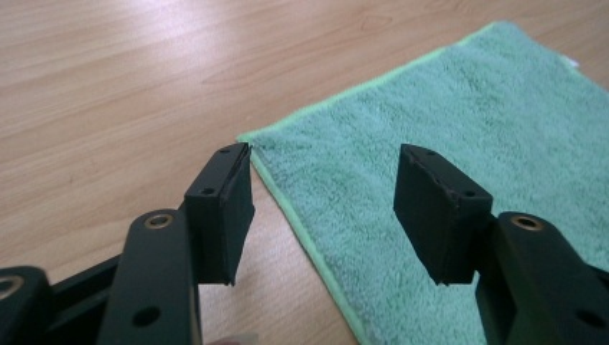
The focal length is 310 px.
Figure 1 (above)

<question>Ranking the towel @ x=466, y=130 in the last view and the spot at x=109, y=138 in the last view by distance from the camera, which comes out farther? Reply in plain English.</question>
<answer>The towel @ x=466, y=130 in the last view is farther.</answer>
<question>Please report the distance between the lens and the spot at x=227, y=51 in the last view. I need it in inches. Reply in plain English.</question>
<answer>Roughly 7.9 inches.</answer>
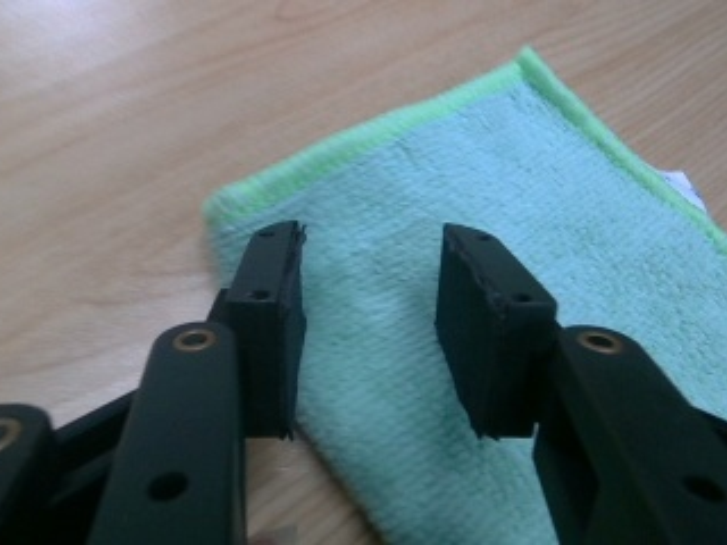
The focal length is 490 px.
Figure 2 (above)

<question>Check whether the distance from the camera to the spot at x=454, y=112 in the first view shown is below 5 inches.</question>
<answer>no</answer>
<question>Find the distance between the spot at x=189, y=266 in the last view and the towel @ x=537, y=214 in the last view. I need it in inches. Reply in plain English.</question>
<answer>Somewhere around 3.3 inches.</answer>
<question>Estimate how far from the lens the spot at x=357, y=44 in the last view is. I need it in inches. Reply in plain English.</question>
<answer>The depth is 6.0 inches.</answer>
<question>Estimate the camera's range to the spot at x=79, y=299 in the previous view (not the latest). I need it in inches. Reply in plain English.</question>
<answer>Somewhere near 2.5 inches.</answer>
